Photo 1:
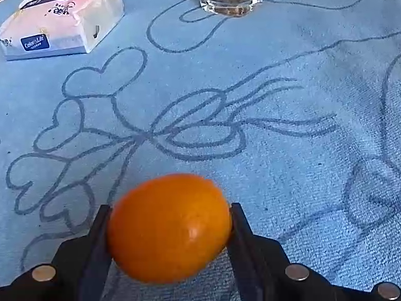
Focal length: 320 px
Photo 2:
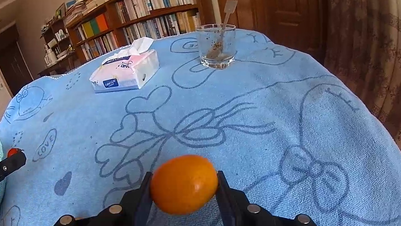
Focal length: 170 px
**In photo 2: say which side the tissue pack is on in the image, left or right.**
left

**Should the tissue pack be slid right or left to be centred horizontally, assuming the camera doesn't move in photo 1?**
right

